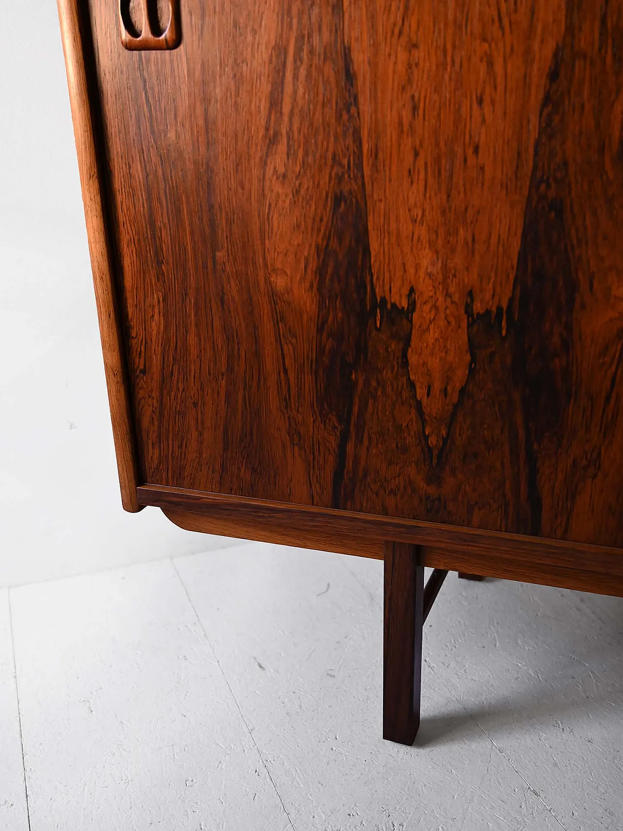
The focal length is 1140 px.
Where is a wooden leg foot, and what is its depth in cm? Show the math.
Location: (401, 642)
Edges: (401, 744), (403, 543)
Span in pixels = √((403 − 401)² + (744 − 543)²) = 201 px
Actual span ≈ 17.5 cm
Distance = focal length × actual span ÷ span in pixels = 1140 × 17.5 ÷ 201 = 99.3 cm
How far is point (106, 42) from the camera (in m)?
0.879
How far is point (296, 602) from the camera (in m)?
1.245
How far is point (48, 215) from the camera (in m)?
1.214
